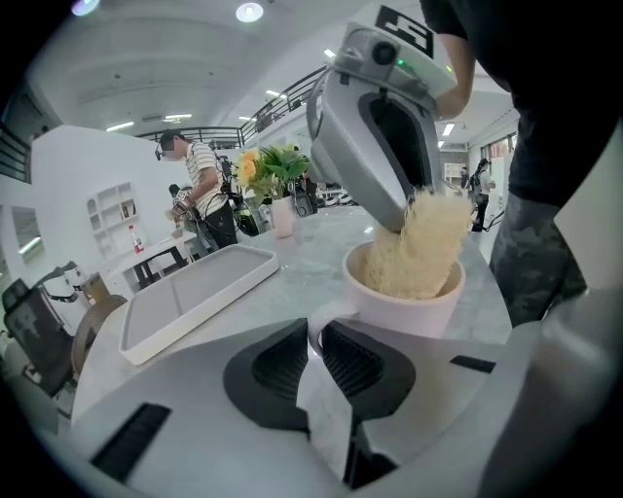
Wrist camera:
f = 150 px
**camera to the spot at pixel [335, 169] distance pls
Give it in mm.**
96 millimeters.

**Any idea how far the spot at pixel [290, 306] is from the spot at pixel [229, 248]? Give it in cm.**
30.4 centimeters.

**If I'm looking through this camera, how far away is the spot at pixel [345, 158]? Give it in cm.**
8.4 centimeters.

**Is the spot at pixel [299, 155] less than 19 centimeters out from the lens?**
No.

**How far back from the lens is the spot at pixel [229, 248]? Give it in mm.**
394 millimeters.

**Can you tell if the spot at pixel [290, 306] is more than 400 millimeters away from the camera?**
No.

